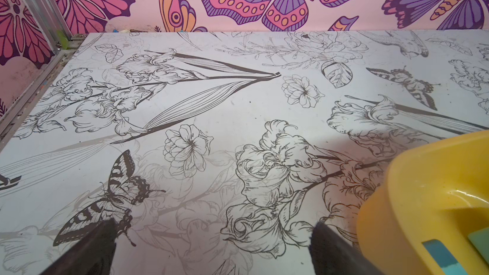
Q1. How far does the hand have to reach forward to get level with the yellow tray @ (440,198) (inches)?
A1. 2.7 in

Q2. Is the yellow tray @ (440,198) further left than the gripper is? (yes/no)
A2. No

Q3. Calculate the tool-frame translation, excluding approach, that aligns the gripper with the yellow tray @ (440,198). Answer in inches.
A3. Right by 8.0 in, then down by 2.1 in

